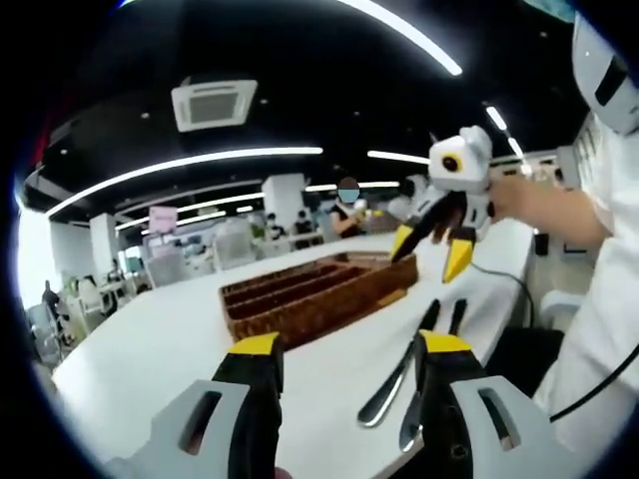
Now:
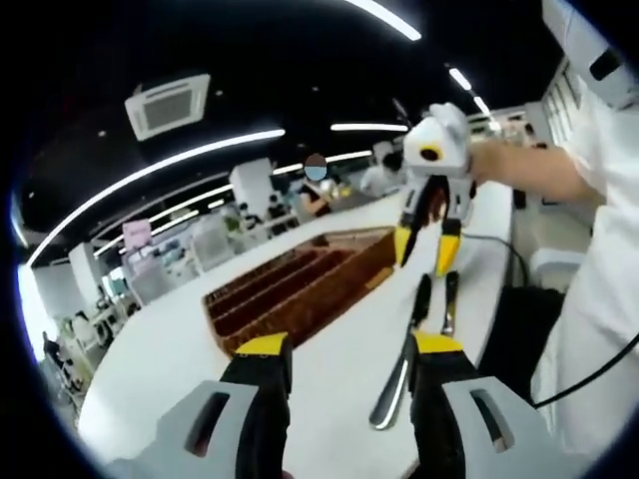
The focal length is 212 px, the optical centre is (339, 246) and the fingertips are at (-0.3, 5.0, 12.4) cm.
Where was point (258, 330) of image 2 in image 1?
[269, 321]
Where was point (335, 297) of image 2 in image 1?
[347, 308]
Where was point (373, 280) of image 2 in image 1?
[386, 299]
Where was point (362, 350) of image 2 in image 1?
[363, 357]
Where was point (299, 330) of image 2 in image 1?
[307, 331]
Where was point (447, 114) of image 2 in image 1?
[473, 134]
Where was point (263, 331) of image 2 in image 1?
[274, 323]
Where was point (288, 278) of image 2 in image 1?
[305, 283]
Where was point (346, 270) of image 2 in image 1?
[362, 284]
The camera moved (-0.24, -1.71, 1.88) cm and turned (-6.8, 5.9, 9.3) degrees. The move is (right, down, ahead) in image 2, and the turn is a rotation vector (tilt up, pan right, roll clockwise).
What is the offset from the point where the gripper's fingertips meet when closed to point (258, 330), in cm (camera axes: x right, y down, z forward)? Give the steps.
Match in image 1: (269, 321)
Lens distortion: too large to triangulate
Estimated depth ≈ 20.4 cm
Right of the camera ≈ -8.9 cm
Down from the camera ≈ 9.2 cm
From the fingertips = (right, down, depth) - fingertips = (-8.9, 9.2, 20.4) - (-0.3, 5.0, 12.4) = (-8.6, 4.2, 8.0) cm
Is that point where the fingertips would close? no
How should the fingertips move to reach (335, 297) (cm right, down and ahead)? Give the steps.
Match in image 1: (347, 308)
Lens distortion: small
Corrected for the turn = (347, 308) rotated by (6.8, -5.9, -9.3) degrees = (333, 281)
Disparity in y = 281 - 297 = -16 px
Pixels from centre = 281 - 246 = 35 px
Depth = (focal length * move down - pixels from centre * move ahead) / disparity = (212 * (-1.71) - 35 * 1.88) / (-16) = (-362.52 - 65.8) / (-16) = -428.32 / (-16) = 26.8 cm
Right of the camera ≈ -0.5 cm
Down from the camera ≈ 6.7 cm
From the fingertips = (right, down, depth) - fingertips = (-0.5, 6.7, 26.8) - (-0.3, 5.0, 12.4) = (-0.2, 1.7, 14.4) cm
Is that point where the fingertips would close? no
